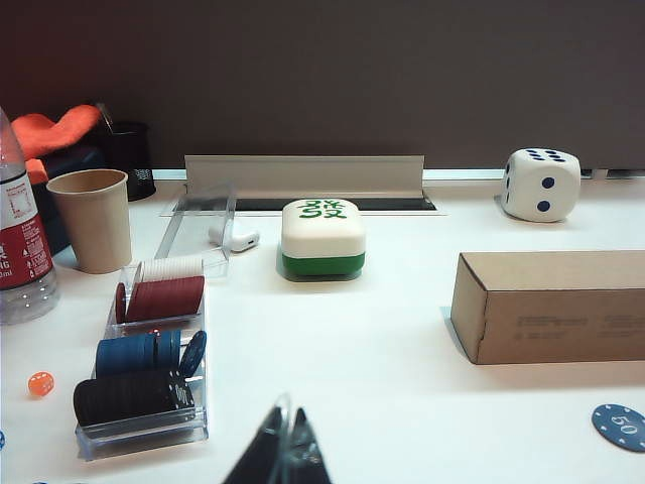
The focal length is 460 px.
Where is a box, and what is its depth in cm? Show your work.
Pixel: (550, 306)
Edges: (547, 251), (548, 362)
Apparent span = sqrt((548 - 547)^2 + (362 - 251)^2) = 111 px
Actual span: about 9.0 cm
Distance from the camera = focal length * actual span / apparent span = 460 * 9.0 / 111 = 37.3 cm
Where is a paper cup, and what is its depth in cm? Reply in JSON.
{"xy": [92, 219], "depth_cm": 44.7}
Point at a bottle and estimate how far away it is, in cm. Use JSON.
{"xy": [19, 252], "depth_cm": 37.6}
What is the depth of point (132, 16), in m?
0.627
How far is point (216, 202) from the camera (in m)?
0.659
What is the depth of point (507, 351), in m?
0.356
